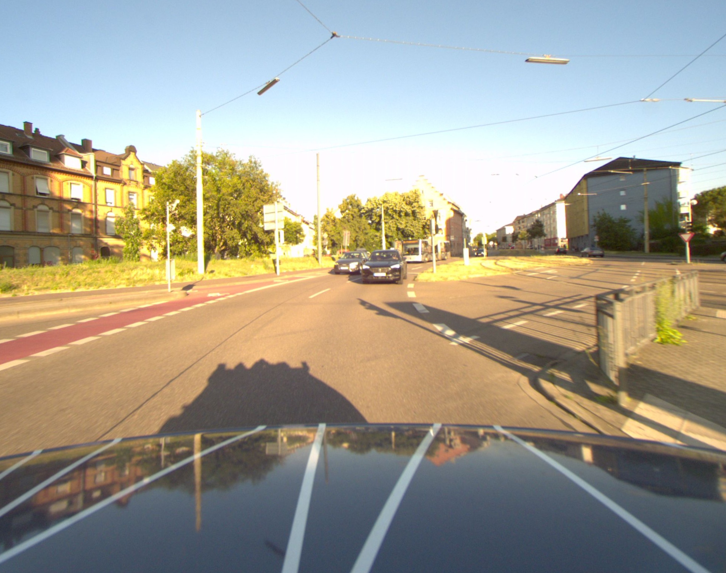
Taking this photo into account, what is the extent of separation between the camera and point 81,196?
32515 mm

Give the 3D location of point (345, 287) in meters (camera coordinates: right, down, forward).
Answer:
(-0.89, 0.02, 15.62)

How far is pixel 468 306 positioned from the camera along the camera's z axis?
1027 cm

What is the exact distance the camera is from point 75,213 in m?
32.1

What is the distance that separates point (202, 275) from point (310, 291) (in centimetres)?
879

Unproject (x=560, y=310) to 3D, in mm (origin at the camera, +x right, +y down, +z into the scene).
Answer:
(5101, 594, 9820)

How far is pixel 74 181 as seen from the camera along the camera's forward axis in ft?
104

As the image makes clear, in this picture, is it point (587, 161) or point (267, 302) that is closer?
point (267, 302)

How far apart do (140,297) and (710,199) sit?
86931mm

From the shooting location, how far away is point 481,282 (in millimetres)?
17340

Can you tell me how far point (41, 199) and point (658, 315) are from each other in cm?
4367

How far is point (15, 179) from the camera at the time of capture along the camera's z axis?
2697cm

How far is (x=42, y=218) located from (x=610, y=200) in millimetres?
89085

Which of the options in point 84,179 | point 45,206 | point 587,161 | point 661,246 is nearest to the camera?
point 587,161

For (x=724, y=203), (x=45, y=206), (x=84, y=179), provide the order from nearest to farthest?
(x=45, y=206) → (x=84, y=179) → (x=724, y=203)

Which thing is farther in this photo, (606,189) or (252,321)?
(606,189)

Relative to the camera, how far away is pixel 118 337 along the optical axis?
21.4 ft

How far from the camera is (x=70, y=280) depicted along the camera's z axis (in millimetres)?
13211

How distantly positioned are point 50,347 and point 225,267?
16406 mm

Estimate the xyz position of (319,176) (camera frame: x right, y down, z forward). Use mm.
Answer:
(-4447, -10722, 32072)

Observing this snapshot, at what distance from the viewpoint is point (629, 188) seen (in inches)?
2720

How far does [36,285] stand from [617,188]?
85823mm
